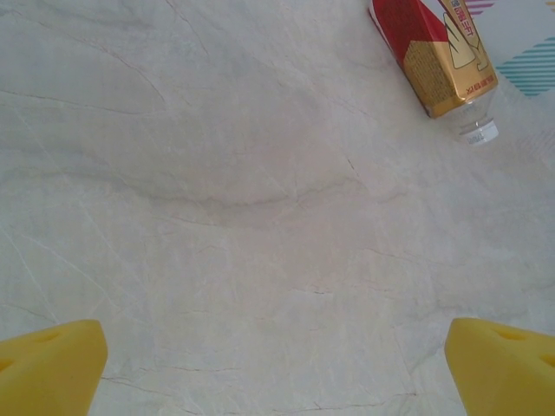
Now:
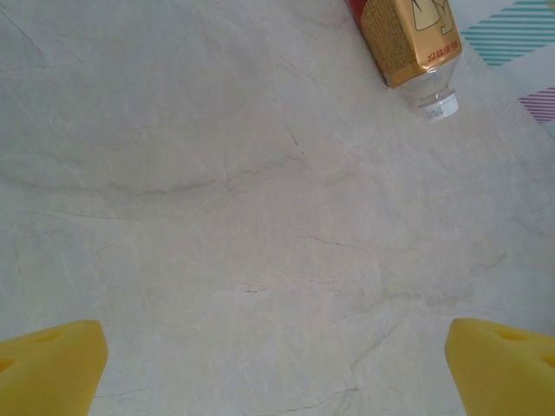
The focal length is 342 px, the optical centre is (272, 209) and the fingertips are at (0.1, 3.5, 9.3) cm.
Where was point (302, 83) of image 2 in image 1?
[355, 116]
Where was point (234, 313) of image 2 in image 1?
[305, 310]
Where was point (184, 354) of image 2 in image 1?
[265, 342]
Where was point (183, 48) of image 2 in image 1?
[261, 92]
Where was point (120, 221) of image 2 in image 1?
[216, 227]
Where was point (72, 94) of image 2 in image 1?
[183, 128]
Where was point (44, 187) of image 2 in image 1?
[164, 198]
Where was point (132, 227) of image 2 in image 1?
[225, 232]
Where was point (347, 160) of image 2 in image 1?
[396, 182]
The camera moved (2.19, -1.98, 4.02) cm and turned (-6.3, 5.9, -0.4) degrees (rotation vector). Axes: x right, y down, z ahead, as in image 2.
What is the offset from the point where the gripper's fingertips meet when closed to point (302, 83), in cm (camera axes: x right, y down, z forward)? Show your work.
Match in image 1: (355, 116)
Lens distortion: small
With the camera's turn undone = (355, 116) rotated by (6.3, -5.9, 0.4) degrees = (322, 77)
Disparity in x = 322 - 302 = 20 px
Pixels from centre = 322 - 272 = 50 px
Depth = (focal length * move right - pixels from centre * move ahead) / disparity = (342 * 2.19 - 50 * 4.02) / 20 = (748.98 - 201) / 20 = 547.98 / 20 = 27.4 cm
Right of the camera = (x - centre x) * depth / focal length = (302 - 272) * 27.4 / 342 = 2.4 cm
Down from the camera = (y - centre y) * depth / focal length = (83 - 209) * 27.4 / 342 = -10.1 cm
From the fingertips = (right, down, depth) - fingertips = (2.4, -10.1, 27.4) - (0.1, 3.5, 9.3) = (2.3, -13.6, 18.1) cm
If I closed now, would that point be between the fingertips? no
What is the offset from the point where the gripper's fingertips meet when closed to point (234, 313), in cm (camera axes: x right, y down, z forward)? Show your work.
Match in image 1: (305, 310)
Lens distortion: small
With the camera's turn undone = (305, 310) rotated by (6.3, -5.9, 0.4) degrees = (269, 270)
Disparity in y = 270 - 313 = -43 px
Pixels from centre = 270 - 209 = 61 px
Depth = (focal length * move down - pixels from centre * move ahead) / disparity = (342 * (-1.98) - 61 * 4.02) / (-43) = (-677.16 - 245.22) / (-43) = -922.38 / (-43) = 21.5 cm
Right of the camera = (x - centre x) * depth / focal length = (234 - 272) * 21.5 / 342 = -2.4 cm
Down from the camera = (y - centre y) * depth / focal length = (313 - 209) * 21.5 / 342 = 6.5 cm
From the fingertips = (right, down, depth) - fingertips = (-2.4, 6.5, 21.5) - (0.1, 3.5, 9.3) = (-2.5, 3.0, 12.2) cm
If I closed now, would that point be between the fingertips? no
